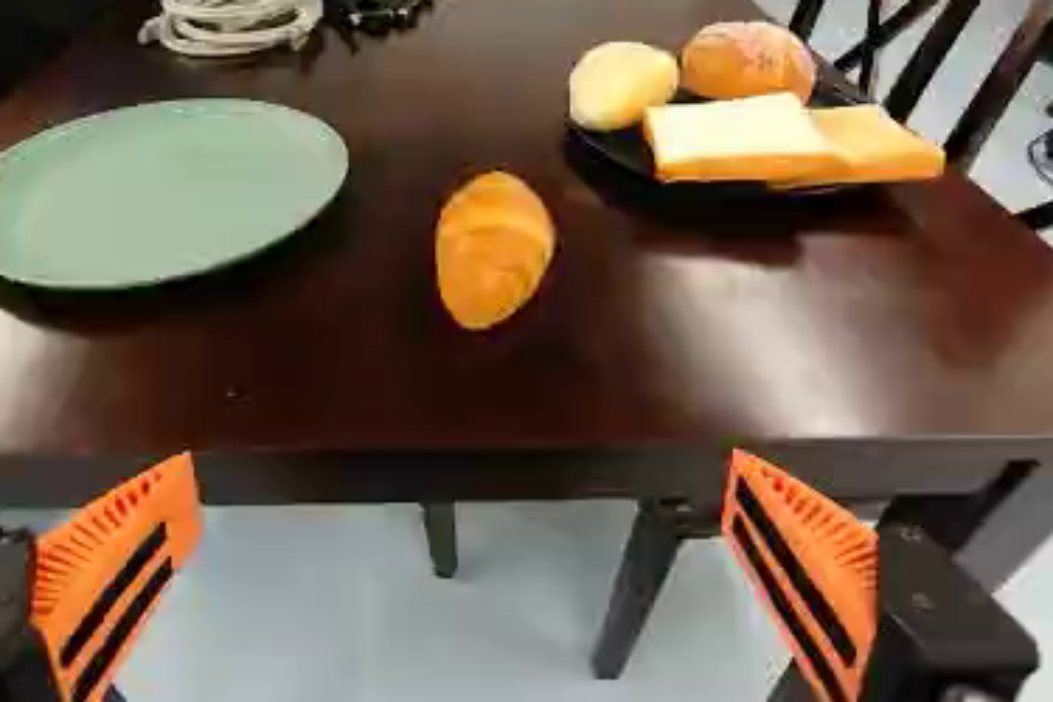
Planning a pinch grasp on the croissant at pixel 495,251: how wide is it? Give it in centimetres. 6.5 centimetres
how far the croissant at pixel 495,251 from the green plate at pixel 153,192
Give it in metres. 0.262 metres
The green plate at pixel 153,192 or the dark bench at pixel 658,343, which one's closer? The dark bench
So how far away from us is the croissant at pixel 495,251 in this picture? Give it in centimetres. 35.8 centimetres
